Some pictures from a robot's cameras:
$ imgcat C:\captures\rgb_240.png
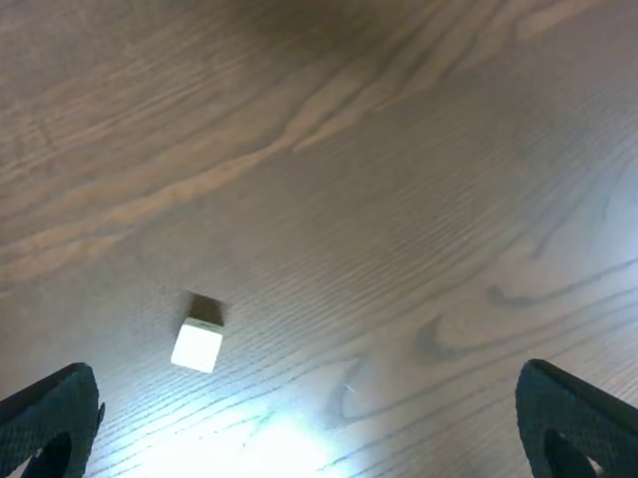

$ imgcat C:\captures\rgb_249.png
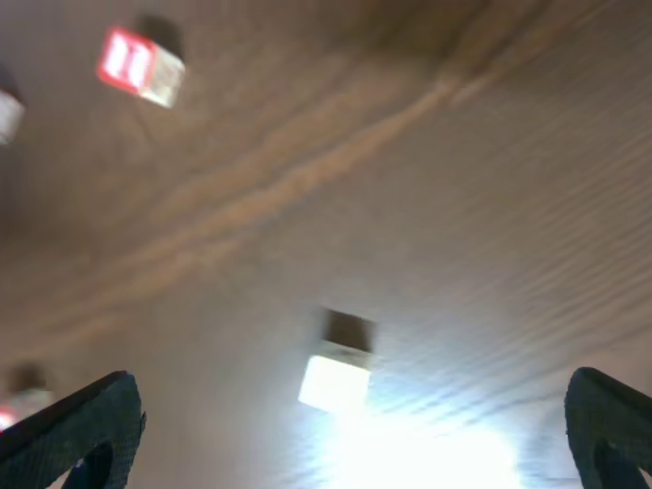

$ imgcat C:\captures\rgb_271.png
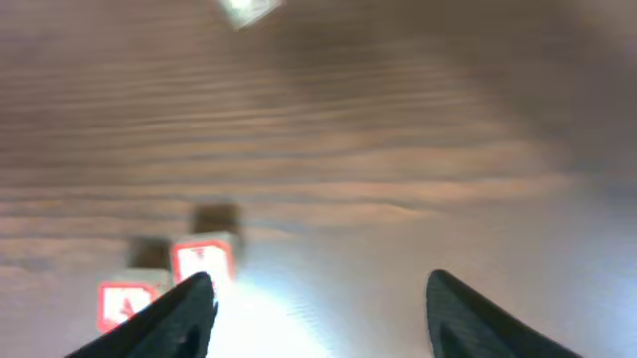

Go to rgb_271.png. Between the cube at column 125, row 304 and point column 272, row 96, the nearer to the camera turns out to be the cube at column 125, row 304.
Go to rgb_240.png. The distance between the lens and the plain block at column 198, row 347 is 0.31 meters.
